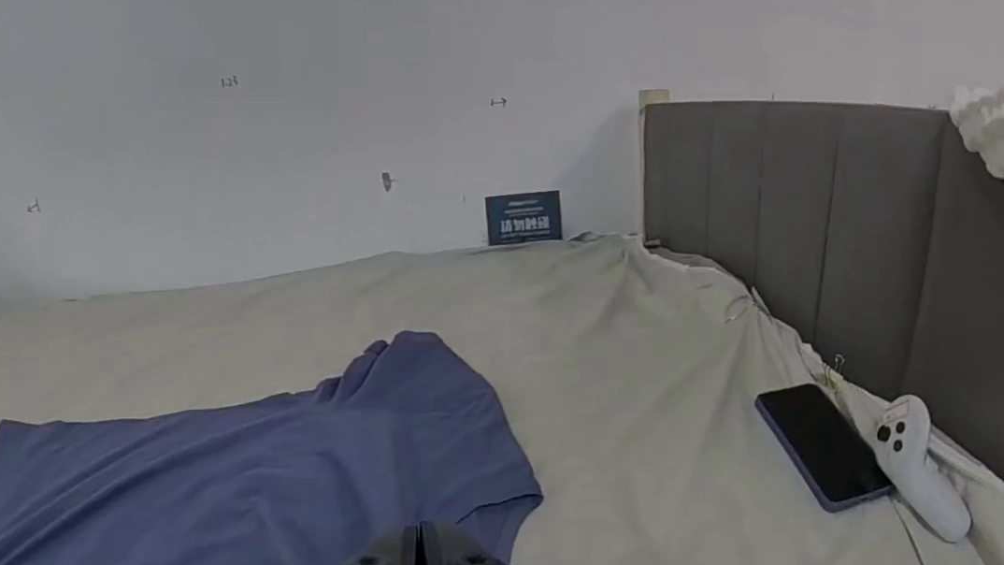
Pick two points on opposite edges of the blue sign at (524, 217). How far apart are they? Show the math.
Actual size ≈ 17.4 cm
Edges: (487, 221), (560, 215)
Size in the image = √((560 - 487)² + (221 - 215)²) = 73 px
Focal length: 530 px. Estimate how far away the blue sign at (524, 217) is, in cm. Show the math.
Distance from the camera = focal length × actual size / size in the image = 530 × 17.4 / 73 = 126.3 cm
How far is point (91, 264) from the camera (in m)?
1.233
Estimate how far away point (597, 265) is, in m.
0.921
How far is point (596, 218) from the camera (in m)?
1.221
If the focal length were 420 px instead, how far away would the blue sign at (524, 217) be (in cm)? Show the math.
Distance from the camera = focal length × actual size / size in the image = 420 × 17.4 / 73 = 100.1 cm
